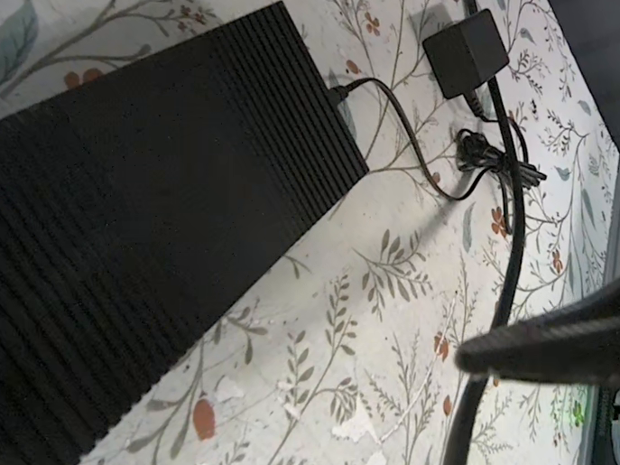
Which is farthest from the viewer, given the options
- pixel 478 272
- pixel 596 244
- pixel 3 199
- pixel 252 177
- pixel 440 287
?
pixel 596 244

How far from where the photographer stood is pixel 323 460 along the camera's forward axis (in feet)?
0.736

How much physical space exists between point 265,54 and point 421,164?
0.410ft

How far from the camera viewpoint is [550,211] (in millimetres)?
405

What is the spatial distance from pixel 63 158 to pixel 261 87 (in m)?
0.067

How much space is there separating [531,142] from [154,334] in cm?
32.3

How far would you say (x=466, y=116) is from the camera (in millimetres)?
347

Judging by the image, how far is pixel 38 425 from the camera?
0.139 m

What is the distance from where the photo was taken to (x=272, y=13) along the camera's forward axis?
209mm

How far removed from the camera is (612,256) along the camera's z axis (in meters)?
0.477

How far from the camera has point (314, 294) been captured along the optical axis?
23.6cm

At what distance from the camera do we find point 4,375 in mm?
137

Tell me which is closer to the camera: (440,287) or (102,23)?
(102,23)

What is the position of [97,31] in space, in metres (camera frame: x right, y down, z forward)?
(-0.061, -0.057, 0.196)

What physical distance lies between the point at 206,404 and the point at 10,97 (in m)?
0.095

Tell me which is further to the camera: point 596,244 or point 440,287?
point 596,244

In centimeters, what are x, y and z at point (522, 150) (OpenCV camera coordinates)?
(14.6, -5.2, 39.3)

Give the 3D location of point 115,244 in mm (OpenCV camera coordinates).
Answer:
(-44, 2, 158)

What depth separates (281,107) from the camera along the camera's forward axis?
204mm

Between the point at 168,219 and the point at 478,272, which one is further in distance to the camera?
the point at 478,272

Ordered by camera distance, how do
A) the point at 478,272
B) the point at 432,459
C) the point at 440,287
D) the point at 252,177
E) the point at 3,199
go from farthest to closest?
the point at 478,272 > the point at 440,287 > the point at 432,459 > the point at 252,177 > the point at 3,199

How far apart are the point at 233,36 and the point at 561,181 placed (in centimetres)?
32.1

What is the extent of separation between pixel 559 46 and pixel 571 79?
0.097 ft
